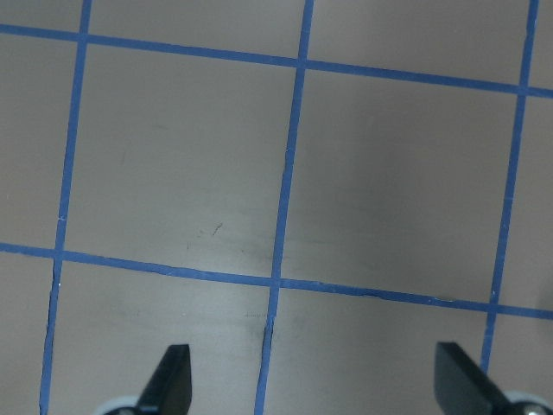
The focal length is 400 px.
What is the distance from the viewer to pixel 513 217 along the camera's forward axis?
437mm

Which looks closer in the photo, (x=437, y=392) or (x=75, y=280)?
(x=437, y=392)

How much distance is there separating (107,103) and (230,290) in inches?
9.68

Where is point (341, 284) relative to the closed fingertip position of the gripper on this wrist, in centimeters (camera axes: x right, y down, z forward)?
(5.6, 2.8, 28.1)

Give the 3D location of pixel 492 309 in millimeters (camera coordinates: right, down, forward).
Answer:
(234, 113, 440)

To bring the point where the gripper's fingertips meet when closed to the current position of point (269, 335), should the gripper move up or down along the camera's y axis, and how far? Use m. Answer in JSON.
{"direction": "down", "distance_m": 0.085}

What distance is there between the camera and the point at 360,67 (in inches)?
17.04

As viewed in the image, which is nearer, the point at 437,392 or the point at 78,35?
the point at 437,392

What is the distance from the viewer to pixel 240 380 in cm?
44.6

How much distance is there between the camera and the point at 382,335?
443 mm

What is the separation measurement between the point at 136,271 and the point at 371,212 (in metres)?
0.269

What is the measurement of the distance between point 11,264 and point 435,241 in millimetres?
470

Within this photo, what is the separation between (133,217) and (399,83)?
32.6cm

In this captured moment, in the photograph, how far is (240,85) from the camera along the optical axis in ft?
1.426

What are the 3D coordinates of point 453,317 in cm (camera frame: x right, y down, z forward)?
(19.1, 12.2, 44.1)

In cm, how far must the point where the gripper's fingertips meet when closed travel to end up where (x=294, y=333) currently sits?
29.5

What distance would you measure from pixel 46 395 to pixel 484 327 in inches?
19.54

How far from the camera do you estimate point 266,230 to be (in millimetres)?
440

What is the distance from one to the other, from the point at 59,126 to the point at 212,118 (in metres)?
0.170

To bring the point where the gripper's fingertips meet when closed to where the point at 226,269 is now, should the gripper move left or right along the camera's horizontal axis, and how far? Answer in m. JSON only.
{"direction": "left", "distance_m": 0.071}

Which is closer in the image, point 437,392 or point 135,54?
point 437,392

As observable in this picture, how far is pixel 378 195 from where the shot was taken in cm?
43.7

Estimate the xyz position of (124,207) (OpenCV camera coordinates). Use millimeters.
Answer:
(-171, 0, 441)

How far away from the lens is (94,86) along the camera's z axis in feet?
1.432

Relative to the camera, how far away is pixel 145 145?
43.8cm
